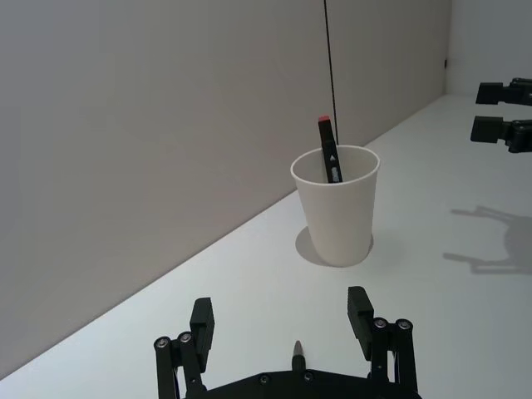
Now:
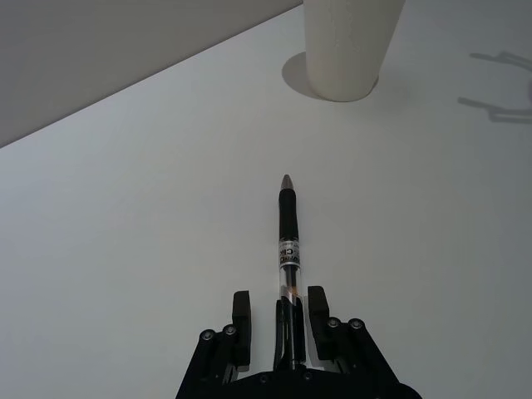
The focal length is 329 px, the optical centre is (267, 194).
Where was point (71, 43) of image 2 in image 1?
[140, 245]
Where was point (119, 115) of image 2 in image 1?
[171, 293]
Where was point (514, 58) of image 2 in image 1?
[490, 211]
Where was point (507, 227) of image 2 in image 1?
[496, 382]
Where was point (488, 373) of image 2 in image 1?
out of view
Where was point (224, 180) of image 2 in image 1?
[248, 348]
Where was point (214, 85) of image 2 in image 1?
[243, 260]
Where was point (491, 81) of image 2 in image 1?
[471, 234]
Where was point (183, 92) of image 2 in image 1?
[219, 269]
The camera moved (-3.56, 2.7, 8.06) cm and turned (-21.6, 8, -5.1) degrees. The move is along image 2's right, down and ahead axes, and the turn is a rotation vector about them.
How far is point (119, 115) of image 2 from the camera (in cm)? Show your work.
In image 1: (171, 293)
Lens distortion: small
Without the rotation = (171, 293) rotated by (21.6, -8, 5.1) degrees = (120, 157)
Shift in y = 157 - 115 = 42 px
Pixels from centre = 157 - 194 = -37 px
Depth = (focal length * move down - pixels from centre * move ahead) / shift = (329 * 2.7 - (-37) * 8.06) / 42 = (888.3 - (-298.22)) / 42 = 1186.52 / 42 = 28.3 cm
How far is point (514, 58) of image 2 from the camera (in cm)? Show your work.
In image 1: (490, 211)
Lens distortion: small
Without the rotation = (490, 211) rotated by (21.6, -8, 5.1) degrees = (439, 104)
Shift in x = 439 - 514 = -75 px
Pixels from centre = 439 - 267 = 172 px
Depth = (focal length * move right - pixels from centre * move ahead) / shift = (329 * (-3.56) - 172 * 8.06) / (-75) = (-1171.24 - 1386.32) / (-75) = -2557.56 / (-75) = 34.1 cm
